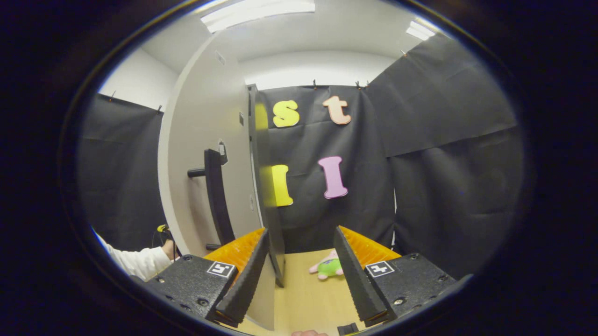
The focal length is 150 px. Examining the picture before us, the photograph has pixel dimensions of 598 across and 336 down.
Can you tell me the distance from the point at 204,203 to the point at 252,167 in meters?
0.295

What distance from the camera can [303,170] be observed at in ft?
3.099

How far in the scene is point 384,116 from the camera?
850mm

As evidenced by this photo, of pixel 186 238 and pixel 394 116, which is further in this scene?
pixel 394 116

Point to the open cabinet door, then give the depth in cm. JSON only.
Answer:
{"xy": [205, 172], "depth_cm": 11.5}

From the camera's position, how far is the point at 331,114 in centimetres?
97.6

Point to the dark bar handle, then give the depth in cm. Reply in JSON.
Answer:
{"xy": [217, 196], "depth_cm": 12.5}

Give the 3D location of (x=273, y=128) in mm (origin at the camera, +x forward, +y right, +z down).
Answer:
(976, -188, -336)

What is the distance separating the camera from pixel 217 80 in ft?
0.649

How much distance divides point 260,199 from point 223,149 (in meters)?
0.230

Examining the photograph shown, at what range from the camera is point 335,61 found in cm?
105.6

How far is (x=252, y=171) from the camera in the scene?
1.404 ft

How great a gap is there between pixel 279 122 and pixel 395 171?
2.821ft

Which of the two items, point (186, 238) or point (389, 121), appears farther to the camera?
point (389, 121)

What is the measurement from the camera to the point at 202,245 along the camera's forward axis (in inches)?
4.56

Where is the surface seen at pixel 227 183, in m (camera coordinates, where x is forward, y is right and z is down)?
(0.236, -0.125, 0.023)

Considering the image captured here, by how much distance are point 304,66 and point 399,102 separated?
904 millimetres

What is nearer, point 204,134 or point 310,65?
point 204,134

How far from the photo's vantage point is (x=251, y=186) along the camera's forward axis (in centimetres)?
39.7
